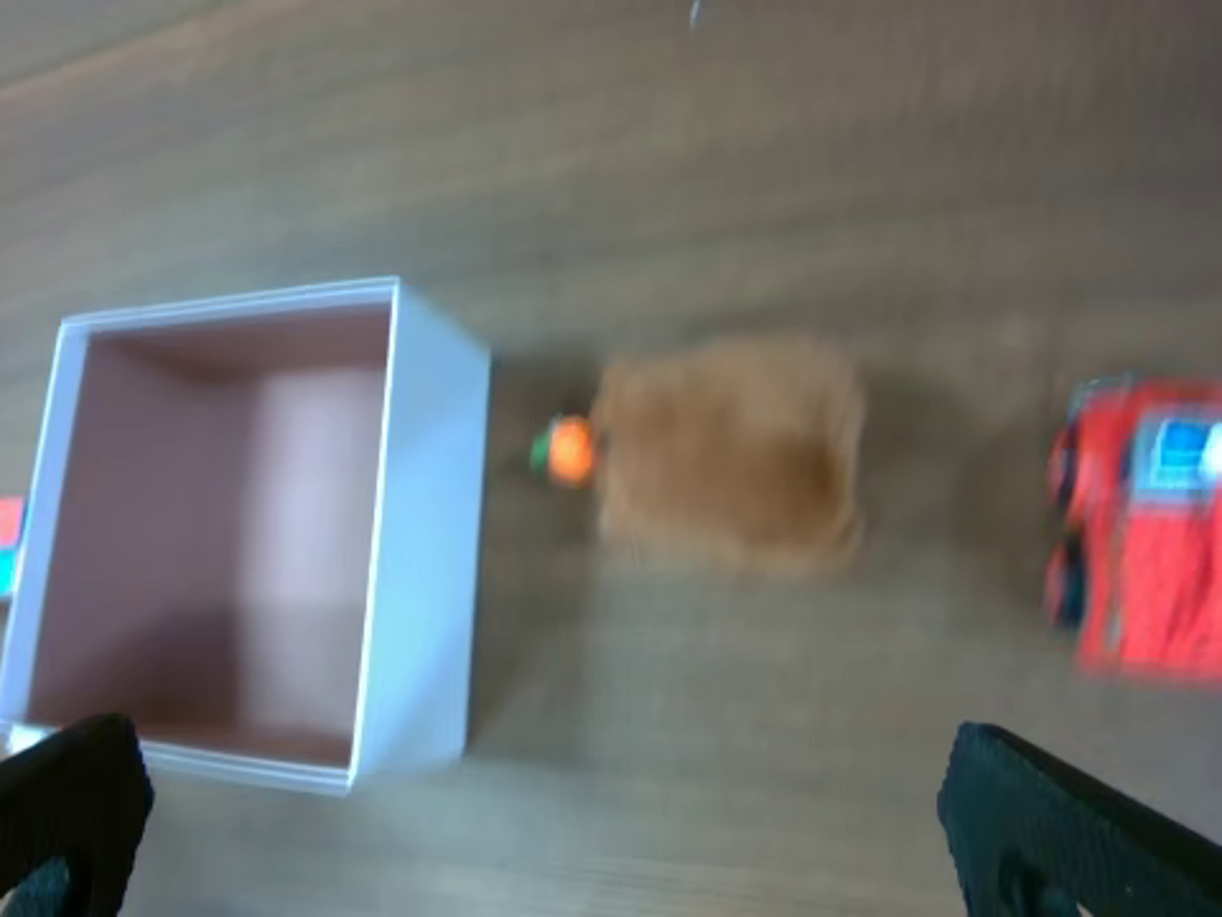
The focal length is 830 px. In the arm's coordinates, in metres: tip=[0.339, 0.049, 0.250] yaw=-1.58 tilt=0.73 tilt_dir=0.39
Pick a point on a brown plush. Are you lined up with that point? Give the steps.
Brown plush: at (729, 419)
Where the gripper would land if it went straight down: (755, 681)
Offset right in the image ~ 0.002 m
Offset up in the image ~ 0.089 m
Image right, in the arm's axes = (cos(yaw), sin(yaw)) = (cos(-1.58), sin(-1.58)) = (-0.009, -1.000)
Image up, in the arm's axes = (-sin(yaw), cos(yaw)) = (1.000, -0.009)
Move = offset right * image right + offset up * image up = 0.002 * (-0.009, -1.000) + 0.089 * (1.000, -0.009) = (0.089, -0.003) m
New position = tip + move = (0.339, 0.049) + (0.089, -0.003) = (0.428, 0.046) m
Length of the move = sqrt(0.089**2 + (-0.003)**2) = 0.089 m
Lined up (within 0.02 m)? 0.089 >= 0.02, so no
